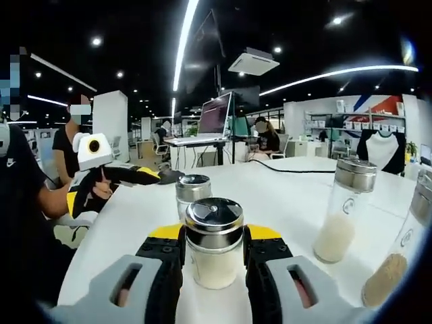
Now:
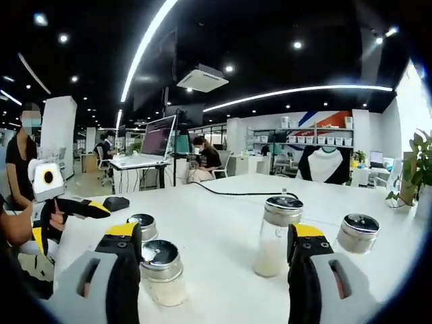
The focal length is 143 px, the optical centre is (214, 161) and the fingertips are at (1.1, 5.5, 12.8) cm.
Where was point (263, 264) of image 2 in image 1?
[327, 246]
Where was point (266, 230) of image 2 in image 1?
[336, 199]
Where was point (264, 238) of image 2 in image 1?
[331, 214]
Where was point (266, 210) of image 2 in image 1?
[339, 167]
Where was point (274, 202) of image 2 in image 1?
[347, 160]
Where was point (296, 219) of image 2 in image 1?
[370, 182]
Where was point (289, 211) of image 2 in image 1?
[363, 169]
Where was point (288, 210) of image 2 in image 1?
[362, 168]
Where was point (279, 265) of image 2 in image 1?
[344, 248]
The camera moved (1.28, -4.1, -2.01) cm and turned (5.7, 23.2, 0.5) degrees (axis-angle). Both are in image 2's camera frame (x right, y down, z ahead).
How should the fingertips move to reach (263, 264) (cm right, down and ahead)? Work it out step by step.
Match in image 1: (327, 246)
Lens distortion: too large to triangulate
Depth by eye ≈ 15.6 cm
Right of the camera ≈ 7.0 cm
Down from the camera ≈ 14.8 cm
Offset = (right, down, depth) − fingertips = (7.0, 14.8, 15.6) − (1.1, 5.5, 12.8) = (5.9, 9.3, 2.8) cm
Between the fingers? no
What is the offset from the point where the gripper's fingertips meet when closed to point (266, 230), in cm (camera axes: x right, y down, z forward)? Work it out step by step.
Match in image 1: (336, 199)
Lens distortion: too large to triangulate
Depth by eye ≈ 15.9 cm
Right of the camera ≈ 6.7 cm
Down from the camera ≈ 8.8 cm
Offset = (right, down, depth) − fingertips = (6.7, 8.8, 15.9) − (1.1, 5.5, 12.8) = (5.6, 3.3, 3.1) cm
Between the fingers? no
